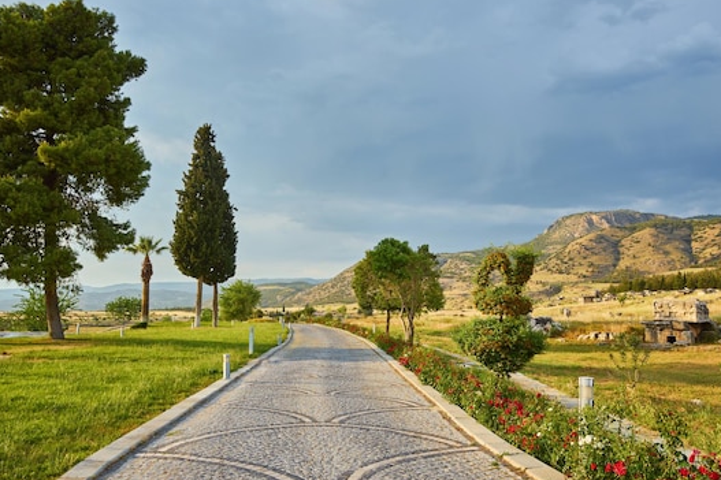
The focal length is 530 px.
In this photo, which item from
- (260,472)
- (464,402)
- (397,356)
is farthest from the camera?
(397,356)

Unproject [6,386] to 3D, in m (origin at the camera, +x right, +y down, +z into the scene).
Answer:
(-7.92, 3.28, 11.68)

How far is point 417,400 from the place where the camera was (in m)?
11.2

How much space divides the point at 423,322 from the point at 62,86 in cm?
3980

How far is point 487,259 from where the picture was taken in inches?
504

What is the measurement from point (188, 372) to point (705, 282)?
6901 centimetres

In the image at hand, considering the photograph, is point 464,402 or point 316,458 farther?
point 464,402

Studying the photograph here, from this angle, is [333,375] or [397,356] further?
[397,356]

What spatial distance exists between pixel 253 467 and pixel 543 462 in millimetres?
3395

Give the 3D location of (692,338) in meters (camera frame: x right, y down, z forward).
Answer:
(16.80, 5.00, 27.07)

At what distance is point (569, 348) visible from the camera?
26.9 metres

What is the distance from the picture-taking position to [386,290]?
2914 centimetres

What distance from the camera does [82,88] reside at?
77.0ft

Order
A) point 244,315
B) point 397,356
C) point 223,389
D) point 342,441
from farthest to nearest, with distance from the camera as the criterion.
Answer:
point 244,315
point 397,356
point 223,389
point 342,441

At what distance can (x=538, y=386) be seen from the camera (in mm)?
13428

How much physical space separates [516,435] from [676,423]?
2.61 metres

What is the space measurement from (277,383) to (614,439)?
9.43 m

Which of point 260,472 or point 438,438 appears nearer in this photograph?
point 260,472

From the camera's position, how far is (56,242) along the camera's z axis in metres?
24.1

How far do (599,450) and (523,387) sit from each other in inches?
306

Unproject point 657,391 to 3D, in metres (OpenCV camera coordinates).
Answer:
(7.14, 3.66, 12.83)

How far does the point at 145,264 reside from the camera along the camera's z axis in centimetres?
5545

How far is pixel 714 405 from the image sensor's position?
11.0 meters
